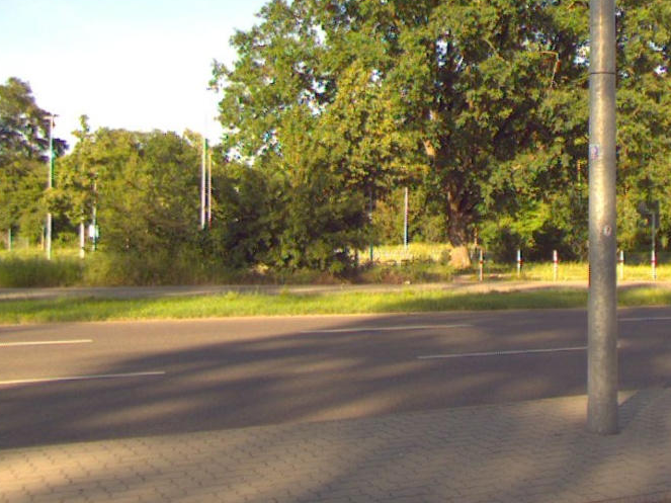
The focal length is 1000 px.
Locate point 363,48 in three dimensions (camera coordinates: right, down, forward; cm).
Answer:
(112, -743, 3775)

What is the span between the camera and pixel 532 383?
8.74 metres

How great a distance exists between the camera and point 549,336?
12.7 m

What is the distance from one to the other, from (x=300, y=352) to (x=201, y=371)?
5.38 feet

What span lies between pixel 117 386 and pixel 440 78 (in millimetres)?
39396

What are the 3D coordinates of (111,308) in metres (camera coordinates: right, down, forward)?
(-3.68, 0.90, 16.90)

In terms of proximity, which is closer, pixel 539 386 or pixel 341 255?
pixel 539 386

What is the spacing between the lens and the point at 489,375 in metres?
9.08

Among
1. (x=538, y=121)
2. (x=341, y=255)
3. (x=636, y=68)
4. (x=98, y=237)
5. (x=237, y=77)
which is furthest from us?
(x=538, y=121)

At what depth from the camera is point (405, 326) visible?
13.9m

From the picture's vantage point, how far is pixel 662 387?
25.3ft

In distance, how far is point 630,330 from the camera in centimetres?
1348

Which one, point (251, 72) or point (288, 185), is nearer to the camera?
point (288, 185)

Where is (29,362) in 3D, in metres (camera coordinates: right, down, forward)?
(-3.01, 1.06, 10.19)

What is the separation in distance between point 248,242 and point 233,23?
20882 mm

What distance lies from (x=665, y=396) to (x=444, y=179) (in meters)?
36.7

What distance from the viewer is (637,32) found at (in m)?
38.4

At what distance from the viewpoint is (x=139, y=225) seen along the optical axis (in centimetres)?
2656

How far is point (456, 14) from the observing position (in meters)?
36.7

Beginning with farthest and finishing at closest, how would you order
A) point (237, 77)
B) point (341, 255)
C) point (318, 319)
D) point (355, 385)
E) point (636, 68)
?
1. point (237, 77)
2. point (636, 68)
3. point (341, 255)
4. point (318, 319)
5. point (355, 385)

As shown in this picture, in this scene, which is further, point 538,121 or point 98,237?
point 538,121

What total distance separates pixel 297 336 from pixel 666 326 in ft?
18.2

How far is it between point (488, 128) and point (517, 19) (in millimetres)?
8371
